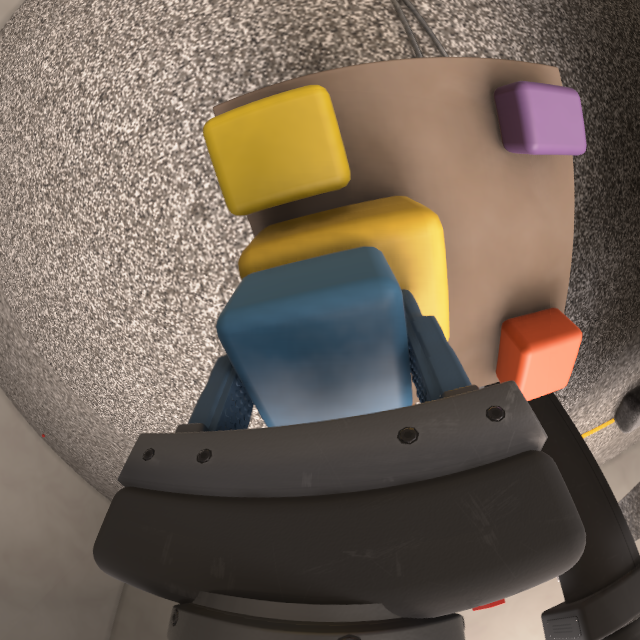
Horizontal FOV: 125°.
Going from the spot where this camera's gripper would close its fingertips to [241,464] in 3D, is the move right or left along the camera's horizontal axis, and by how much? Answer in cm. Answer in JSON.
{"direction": "left", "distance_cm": 2.2}

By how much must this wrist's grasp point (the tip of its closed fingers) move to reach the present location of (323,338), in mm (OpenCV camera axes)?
(-2, 5, -55)

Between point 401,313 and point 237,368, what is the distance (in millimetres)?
64

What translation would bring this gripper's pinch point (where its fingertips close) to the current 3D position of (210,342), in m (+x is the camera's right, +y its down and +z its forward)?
(-0.335, 0.067, 0.692)

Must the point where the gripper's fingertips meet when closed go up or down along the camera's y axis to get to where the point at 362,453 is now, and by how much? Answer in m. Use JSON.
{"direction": "down", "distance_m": 0.027}

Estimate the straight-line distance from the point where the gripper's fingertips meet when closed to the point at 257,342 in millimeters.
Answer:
59

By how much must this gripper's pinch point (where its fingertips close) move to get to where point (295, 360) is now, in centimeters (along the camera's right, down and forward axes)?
(-1.2, 1.4, -5.0)

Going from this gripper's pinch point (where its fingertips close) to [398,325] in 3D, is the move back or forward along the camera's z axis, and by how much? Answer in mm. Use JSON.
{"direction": "back", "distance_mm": 57}

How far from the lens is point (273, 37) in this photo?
427 mm

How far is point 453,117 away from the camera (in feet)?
0.495

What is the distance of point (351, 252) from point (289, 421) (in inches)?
3.07

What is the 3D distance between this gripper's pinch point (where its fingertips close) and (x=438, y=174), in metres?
0.129

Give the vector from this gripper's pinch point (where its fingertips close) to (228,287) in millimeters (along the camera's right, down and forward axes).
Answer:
(-247, -87, 597)

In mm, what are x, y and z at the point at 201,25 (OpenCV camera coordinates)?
(-276, -687, 394)

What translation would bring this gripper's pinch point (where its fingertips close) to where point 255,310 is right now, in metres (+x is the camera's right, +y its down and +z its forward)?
(-0.025, -0.004, -0.055)

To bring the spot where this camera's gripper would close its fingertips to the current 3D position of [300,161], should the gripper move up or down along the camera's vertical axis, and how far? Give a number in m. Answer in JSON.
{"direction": "up", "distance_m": 0.079}

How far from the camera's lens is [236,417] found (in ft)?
0.352

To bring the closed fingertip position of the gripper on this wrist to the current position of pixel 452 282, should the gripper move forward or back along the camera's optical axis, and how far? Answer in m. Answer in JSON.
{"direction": "forward", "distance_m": 0.060}

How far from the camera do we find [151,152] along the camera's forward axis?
56.1cm

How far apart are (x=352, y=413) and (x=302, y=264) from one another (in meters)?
0.067
